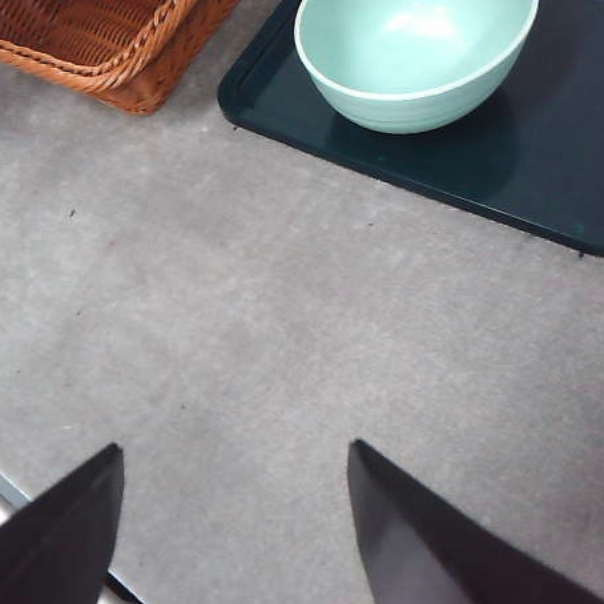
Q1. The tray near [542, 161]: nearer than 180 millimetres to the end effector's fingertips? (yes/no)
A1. No.

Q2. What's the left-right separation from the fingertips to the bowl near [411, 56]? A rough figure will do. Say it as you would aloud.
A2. One hundred eight millimetres right.

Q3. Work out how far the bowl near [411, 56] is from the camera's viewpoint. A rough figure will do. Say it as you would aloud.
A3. Three hundred sixty-four millimetres.

